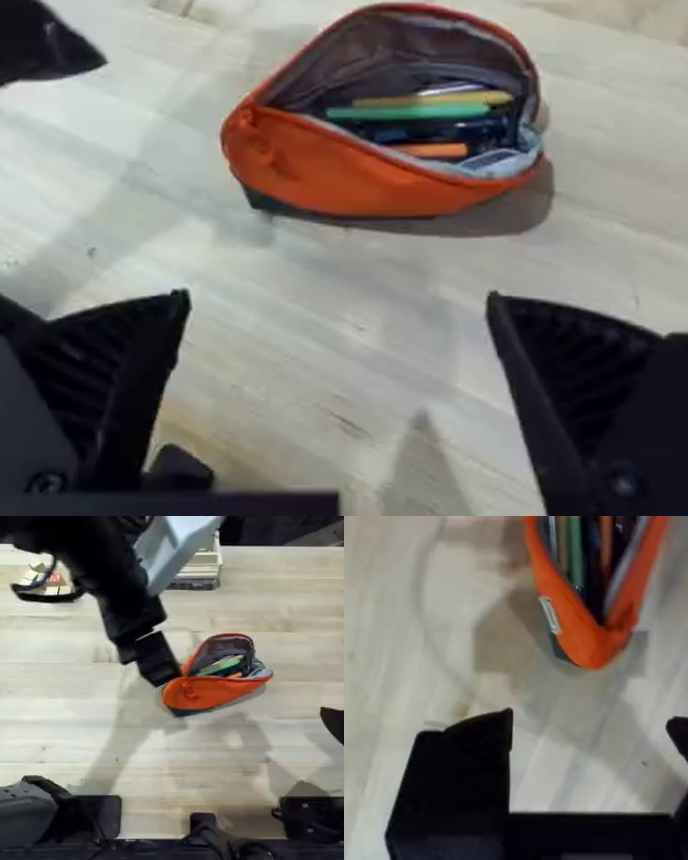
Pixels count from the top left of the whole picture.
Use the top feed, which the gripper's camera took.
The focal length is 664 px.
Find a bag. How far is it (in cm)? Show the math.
Location: (341, 178)
Endpoints: (387, 2), (387, 231)
Span in the image = 231 − 2 = 229 px
Actual span ≈ 16.0 cm
Depth = focal length × actual span ÷ span in the image = 664 × 16.0 ÷ 229 = 46.4 cm
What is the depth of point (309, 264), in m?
0.50
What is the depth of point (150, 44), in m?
0.60
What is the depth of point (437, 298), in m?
0.46
